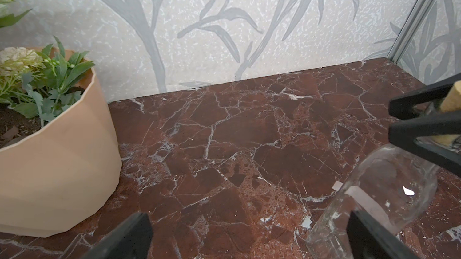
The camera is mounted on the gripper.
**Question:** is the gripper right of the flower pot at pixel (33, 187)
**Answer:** yep

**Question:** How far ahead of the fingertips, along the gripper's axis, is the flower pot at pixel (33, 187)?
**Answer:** About 9.2 cm along the axis.

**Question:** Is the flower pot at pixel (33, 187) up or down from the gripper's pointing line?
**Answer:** Shift down.

